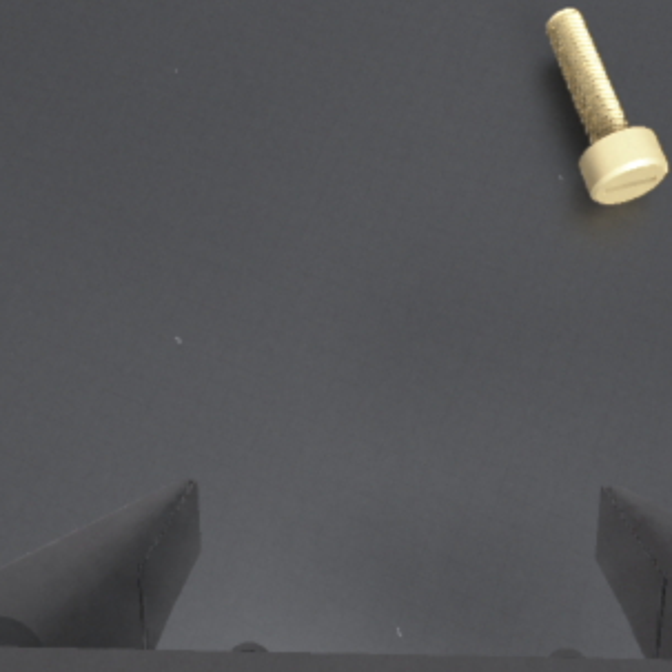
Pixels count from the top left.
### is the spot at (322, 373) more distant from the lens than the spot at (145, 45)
No.

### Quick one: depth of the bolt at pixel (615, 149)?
247 millimetres.

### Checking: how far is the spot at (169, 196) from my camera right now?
306 millimetres.

